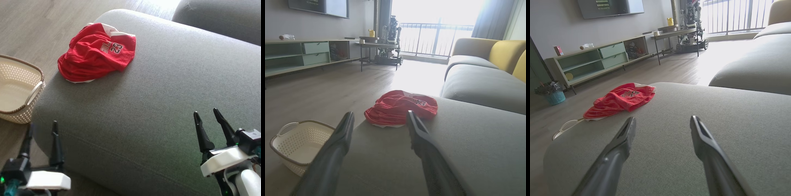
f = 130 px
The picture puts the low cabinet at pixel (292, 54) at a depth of 1.53 metres.
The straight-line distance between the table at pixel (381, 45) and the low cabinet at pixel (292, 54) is 1.35 metres.
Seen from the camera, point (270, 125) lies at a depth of 0.81 metres.
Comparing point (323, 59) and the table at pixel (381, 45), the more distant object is the table at pixel (381, 45).
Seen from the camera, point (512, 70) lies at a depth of 1.50 metres.
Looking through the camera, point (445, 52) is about 3.50 metres away.
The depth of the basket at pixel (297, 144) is 0.67 metres.
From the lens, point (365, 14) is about 2.84 metres away.
